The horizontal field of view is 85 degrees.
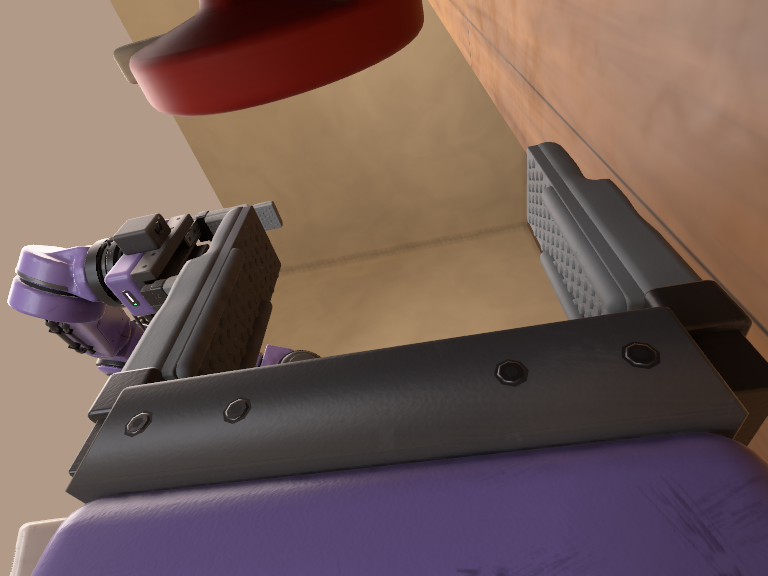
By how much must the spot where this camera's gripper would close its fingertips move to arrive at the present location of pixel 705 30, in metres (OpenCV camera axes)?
(0.122, -0.072, 0.011)

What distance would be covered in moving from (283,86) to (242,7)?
2.5 cm

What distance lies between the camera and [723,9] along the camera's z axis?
151 millimetres

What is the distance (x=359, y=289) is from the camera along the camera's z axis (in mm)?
3642

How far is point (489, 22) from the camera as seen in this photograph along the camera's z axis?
0.545 metres

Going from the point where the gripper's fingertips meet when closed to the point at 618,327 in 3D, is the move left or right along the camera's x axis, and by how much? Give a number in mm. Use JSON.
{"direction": "right", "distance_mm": 33}

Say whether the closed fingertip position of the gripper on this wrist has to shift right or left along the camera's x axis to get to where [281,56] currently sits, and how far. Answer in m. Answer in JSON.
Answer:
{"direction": "left", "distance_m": 0.025}

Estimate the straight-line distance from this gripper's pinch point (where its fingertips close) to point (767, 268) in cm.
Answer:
13.9

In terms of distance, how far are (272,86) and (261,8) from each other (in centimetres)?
2.0

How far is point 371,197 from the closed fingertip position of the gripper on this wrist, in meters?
3.535

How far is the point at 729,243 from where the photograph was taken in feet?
0.556

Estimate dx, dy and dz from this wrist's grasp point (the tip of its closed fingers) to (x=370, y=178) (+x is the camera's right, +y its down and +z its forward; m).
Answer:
(-0.116, -0.888, 3.336)

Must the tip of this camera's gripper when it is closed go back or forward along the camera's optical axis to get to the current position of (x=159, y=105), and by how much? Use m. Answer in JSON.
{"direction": "back", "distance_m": 0.045}

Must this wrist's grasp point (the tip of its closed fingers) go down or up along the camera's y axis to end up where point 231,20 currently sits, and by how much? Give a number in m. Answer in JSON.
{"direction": "up", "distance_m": 0.034}

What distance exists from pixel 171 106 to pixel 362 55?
49 millimetres

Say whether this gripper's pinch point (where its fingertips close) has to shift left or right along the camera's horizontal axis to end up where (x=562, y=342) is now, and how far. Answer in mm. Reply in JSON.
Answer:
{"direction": "right", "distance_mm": 24}

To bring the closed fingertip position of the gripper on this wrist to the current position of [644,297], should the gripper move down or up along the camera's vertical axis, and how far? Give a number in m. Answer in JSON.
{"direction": "down", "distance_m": 0.030}

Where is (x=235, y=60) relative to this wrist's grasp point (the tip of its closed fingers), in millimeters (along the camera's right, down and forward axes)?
(-35, -21, -61)

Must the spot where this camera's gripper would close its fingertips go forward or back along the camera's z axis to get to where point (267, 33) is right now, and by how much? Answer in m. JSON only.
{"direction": "back", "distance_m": 0.063}

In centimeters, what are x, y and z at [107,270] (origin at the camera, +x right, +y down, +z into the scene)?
(-25.3, -1.6, 38.1)
